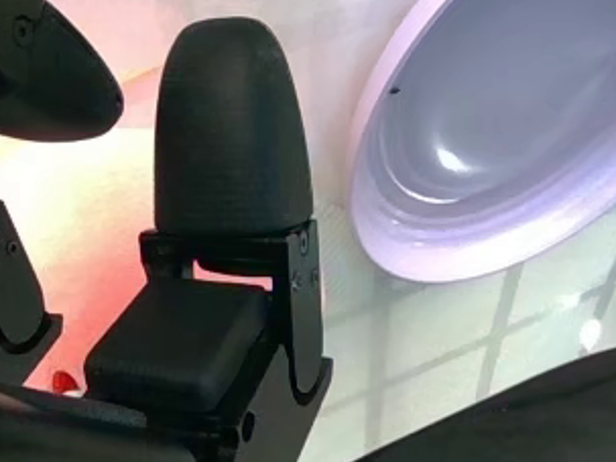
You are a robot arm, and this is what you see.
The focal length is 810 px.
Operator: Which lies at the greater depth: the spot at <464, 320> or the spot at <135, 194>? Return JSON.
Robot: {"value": "spot at <464, 320>"}
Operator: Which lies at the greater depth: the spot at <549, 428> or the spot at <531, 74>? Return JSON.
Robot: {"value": "spot at <549, 428>"}
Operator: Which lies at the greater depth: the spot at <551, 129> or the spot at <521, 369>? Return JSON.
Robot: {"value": "spot at <521, 369>"}
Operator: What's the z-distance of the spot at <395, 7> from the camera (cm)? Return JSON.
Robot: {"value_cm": 30.4}
